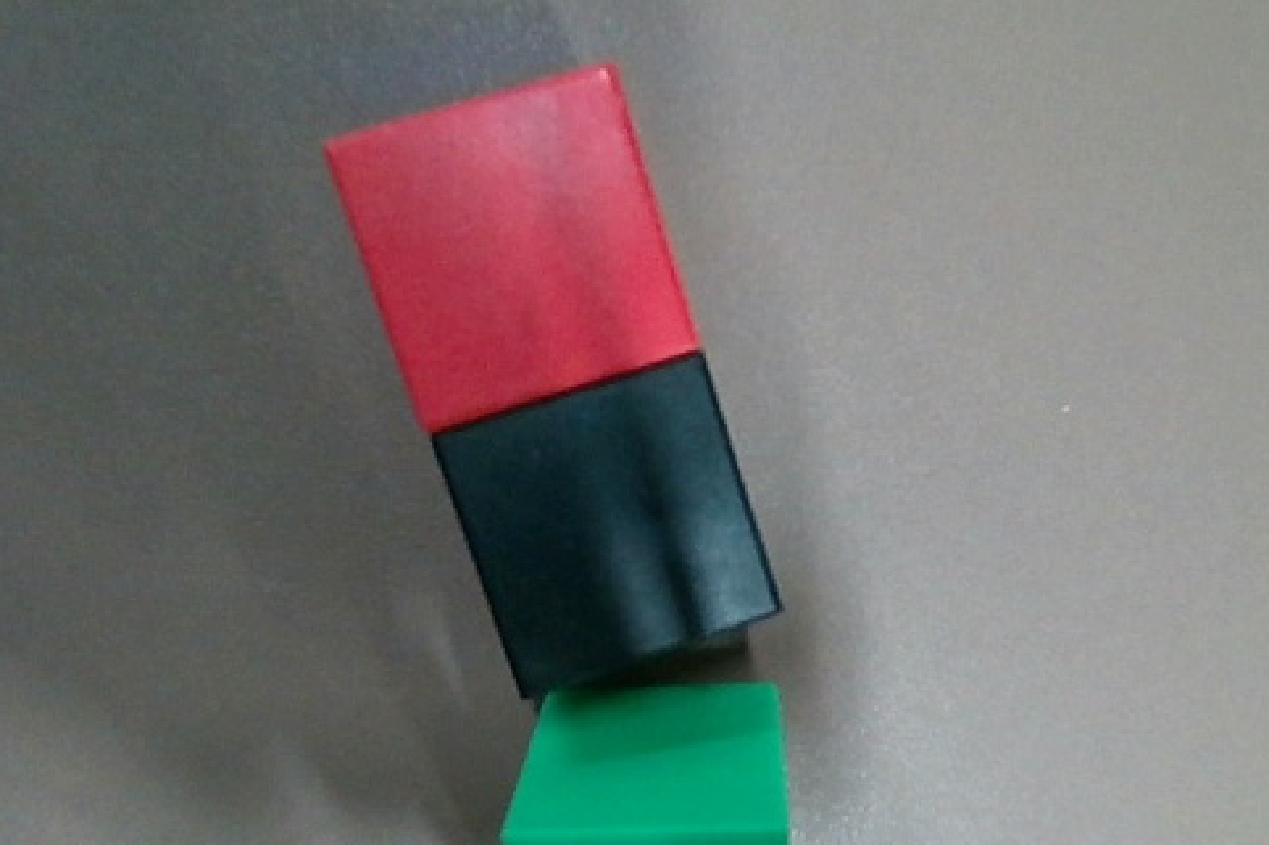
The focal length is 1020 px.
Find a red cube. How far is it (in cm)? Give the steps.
Position in the image: (514, 243)
Endpoints: (467, 100), (559, 394)
Apparent size = sqrt((559 - 467)**2 + (394 - 100)**2) = 308 px
True size ~ 3.4 cm
Depth = focal length * true size / apparent size = 1020 * 3.4 / 308 = 11.3 cm
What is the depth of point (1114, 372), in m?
0.17
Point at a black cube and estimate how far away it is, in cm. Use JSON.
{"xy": [609, 517], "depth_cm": 11.9}
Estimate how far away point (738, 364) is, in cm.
15.8
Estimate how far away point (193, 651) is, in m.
0.15
